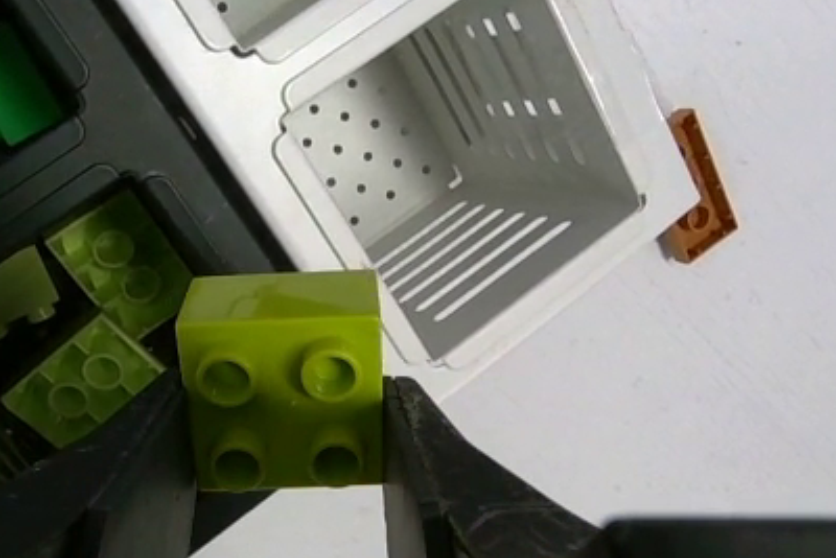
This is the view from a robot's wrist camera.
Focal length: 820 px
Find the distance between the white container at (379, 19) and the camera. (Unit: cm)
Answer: 19.1 cm
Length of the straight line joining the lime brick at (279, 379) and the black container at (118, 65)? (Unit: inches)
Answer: 3.3 in
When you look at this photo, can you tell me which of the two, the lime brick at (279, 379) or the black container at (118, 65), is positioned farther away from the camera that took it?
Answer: The black container
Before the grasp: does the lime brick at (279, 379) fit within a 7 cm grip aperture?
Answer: Yep
